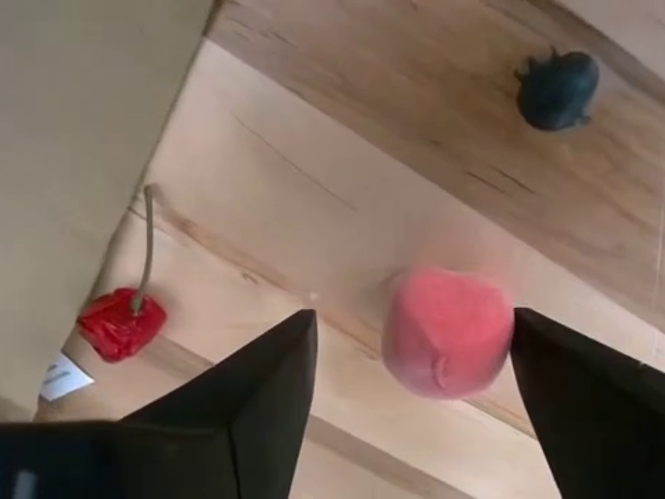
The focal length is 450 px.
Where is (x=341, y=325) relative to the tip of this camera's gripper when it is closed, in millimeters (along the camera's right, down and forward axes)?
(-19, 3, 23)

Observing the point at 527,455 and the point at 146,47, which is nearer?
the point at 146,47

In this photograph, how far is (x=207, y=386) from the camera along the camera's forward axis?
0.070 m

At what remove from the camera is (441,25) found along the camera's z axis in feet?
0.295

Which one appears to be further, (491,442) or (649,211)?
(491,442)

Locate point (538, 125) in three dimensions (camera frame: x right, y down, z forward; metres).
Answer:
(0.041, -0.025, 0.086)

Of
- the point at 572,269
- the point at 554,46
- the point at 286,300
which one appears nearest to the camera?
the point at 554,46

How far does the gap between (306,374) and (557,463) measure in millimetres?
51

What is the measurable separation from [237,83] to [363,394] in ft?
0.318

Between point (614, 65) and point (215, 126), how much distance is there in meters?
0.089

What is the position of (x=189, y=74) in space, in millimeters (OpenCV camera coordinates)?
(-33, -40, 107)

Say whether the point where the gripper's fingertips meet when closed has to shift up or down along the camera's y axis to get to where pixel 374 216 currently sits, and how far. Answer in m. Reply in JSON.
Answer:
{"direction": "up", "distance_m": 0.027}

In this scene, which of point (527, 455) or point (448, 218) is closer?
point (448, 218)

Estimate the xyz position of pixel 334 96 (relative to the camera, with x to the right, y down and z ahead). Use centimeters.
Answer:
(0.1, -3.4, 10.1)

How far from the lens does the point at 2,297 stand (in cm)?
15.3

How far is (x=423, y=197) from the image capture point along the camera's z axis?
108mm

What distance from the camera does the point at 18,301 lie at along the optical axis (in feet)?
0.500

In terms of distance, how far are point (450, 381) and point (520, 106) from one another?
0.060 meters

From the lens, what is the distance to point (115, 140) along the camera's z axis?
11.8cm

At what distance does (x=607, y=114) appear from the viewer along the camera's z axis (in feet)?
0.295

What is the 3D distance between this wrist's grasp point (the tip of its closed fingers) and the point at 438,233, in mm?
24

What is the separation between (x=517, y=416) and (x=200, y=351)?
10.1 centimetres

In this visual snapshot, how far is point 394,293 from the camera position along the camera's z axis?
111mm

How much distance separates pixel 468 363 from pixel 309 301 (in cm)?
5.0

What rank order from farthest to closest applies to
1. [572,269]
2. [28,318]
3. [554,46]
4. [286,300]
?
[28,318]
[286,300]
[572,269]
[554,46]

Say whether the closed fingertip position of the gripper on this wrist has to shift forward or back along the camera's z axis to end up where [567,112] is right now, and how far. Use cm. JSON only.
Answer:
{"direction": "back", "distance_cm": 2.5}

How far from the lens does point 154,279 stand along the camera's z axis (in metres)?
0.136
